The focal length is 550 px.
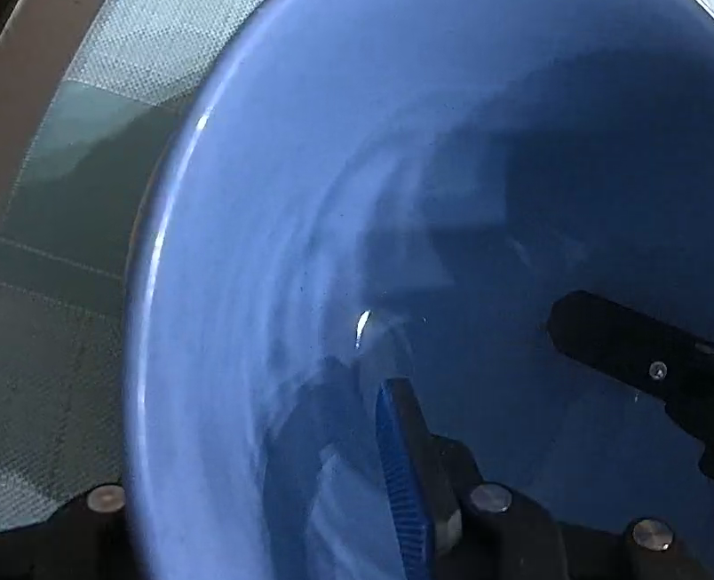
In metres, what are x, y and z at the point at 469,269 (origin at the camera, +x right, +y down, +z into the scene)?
(0.031, -0.005, 0.150)

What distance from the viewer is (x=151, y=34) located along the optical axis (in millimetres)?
176

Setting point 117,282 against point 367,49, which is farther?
point 117,282

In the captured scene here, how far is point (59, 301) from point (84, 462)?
0.162ft

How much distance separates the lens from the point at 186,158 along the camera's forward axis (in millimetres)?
61

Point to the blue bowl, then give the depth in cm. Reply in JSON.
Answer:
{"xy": [487, 242], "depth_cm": 15.0}

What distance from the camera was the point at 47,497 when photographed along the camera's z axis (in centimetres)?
13.4

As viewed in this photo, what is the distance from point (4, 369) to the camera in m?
0.137

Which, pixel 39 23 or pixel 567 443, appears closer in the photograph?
pixel 567 443

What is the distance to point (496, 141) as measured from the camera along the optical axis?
0.136 m

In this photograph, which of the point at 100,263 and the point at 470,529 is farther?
the point at 100,263

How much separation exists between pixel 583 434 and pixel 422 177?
0.092 m

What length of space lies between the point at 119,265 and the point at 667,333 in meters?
0.158

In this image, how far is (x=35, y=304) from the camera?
0.474 ft

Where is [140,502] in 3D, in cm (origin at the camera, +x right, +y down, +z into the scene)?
(-2.4, 2.5, 5.6)

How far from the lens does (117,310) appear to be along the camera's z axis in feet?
0.507

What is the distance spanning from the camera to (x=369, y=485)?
131 mm

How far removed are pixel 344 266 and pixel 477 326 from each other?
0.156 ft
